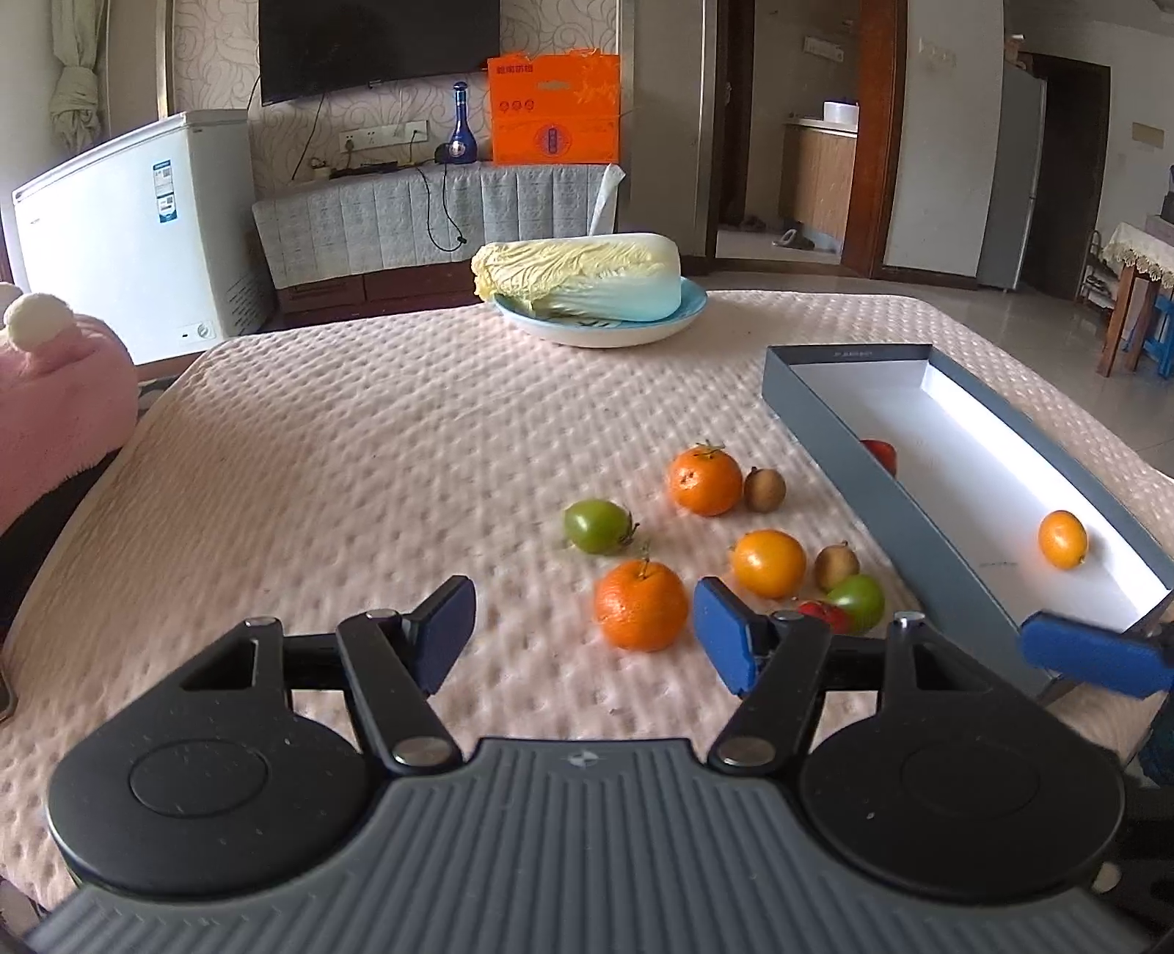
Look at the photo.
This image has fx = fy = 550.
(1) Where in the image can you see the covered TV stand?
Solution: <440, 220>
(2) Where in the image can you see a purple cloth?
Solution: I can't tell, because I don't see any purple cloth.
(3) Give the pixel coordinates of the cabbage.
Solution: <580, 277>
